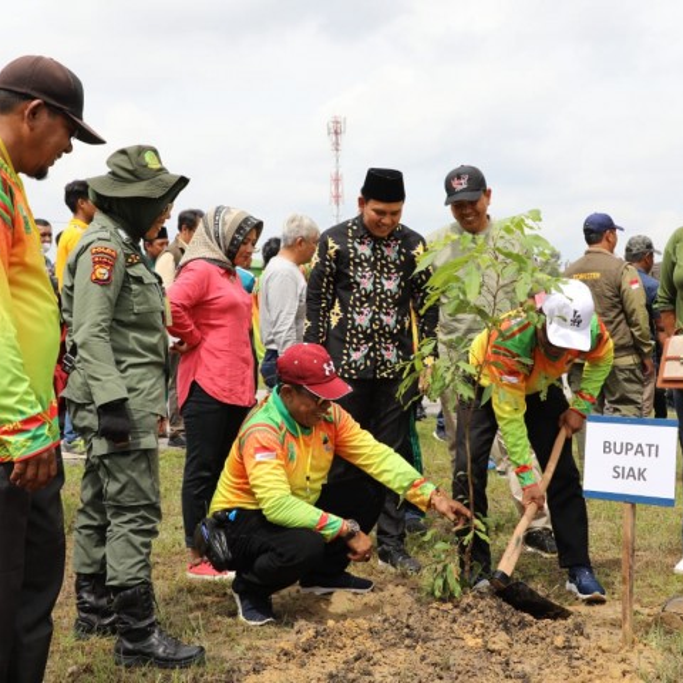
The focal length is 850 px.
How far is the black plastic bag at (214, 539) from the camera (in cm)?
399.8
